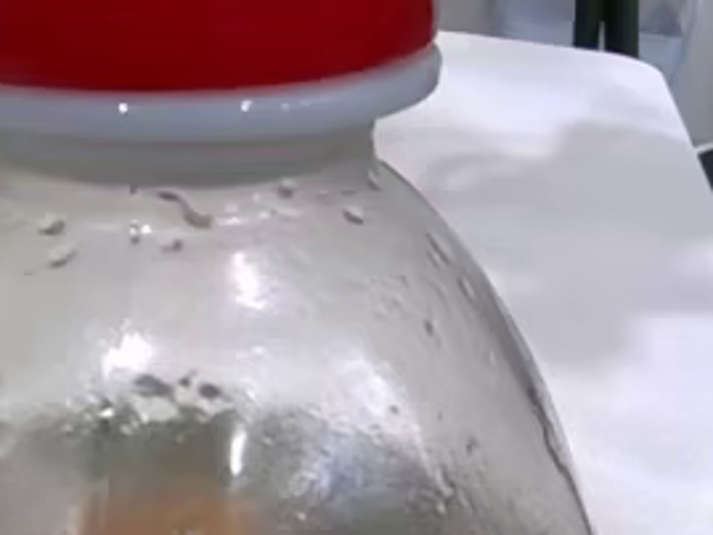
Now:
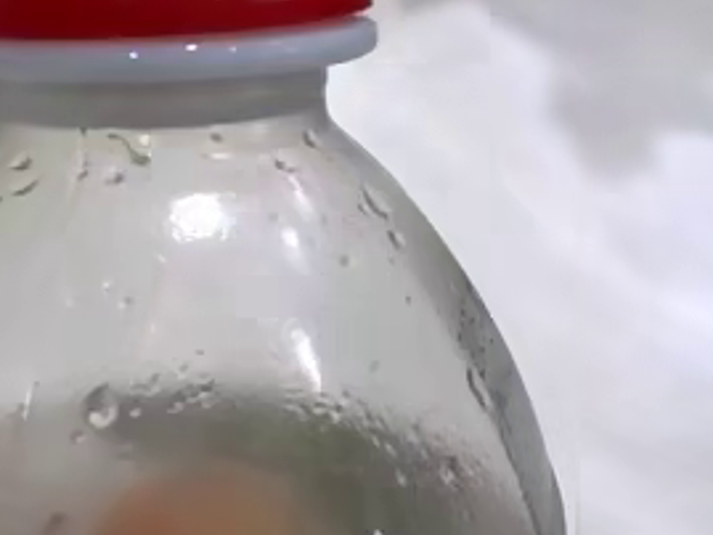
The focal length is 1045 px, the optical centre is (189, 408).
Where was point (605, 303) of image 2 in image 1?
[624, 517]
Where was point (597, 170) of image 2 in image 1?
[574, 372]
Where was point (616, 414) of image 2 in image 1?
out of view
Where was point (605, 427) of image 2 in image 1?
out of view
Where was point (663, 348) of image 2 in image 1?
out of view
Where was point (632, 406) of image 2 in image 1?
out of view
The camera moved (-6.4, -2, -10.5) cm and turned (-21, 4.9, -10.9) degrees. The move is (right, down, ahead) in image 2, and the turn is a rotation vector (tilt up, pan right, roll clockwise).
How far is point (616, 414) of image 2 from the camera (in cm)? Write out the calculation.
In image 1: out of view, so can't triangulate
Depth by eye ≈ 40.5 cm
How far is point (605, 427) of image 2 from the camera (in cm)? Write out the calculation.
In image 1: out of view, so can't triangulate
Depth by eye ≈ 40.0 cm
